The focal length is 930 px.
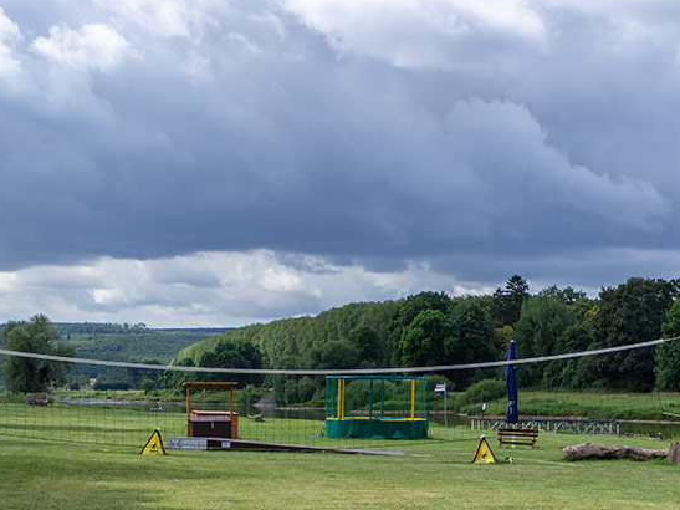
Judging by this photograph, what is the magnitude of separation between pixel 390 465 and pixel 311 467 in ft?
6.55

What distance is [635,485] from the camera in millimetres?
17669

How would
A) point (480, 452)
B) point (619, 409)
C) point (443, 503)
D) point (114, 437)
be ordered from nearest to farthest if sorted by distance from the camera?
point (443, 503) < point (480, 452) < point (114, 437) < point (619, 409)

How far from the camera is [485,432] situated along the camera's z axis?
40846 mm

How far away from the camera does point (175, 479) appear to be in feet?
60.9

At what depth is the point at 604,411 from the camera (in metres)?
73.5

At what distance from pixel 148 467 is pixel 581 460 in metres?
11.3

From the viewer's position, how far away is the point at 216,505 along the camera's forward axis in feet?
46.7

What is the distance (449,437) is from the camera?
37.7 m

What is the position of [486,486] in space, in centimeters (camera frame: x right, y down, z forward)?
(276, 436, 1727)

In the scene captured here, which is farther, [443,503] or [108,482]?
[108,482]

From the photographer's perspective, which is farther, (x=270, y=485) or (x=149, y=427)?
(x=149, y=427)

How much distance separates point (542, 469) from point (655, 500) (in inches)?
255

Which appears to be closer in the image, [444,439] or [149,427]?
[444,439]

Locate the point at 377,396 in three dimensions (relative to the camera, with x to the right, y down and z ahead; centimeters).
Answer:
(193, 726, 4755)

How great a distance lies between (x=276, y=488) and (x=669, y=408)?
63.0 m

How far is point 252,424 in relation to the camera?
4724cm

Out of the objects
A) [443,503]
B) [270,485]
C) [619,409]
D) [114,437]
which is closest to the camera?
[443,503]

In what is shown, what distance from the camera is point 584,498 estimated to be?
1545cm

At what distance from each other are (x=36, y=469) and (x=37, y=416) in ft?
117

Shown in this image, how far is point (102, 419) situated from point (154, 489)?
38347 millimetres

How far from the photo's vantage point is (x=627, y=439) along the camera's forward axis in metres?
34.9

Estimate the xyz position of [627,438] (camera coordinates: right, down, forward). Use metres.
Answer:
(11.30, 7.22, 36.05)
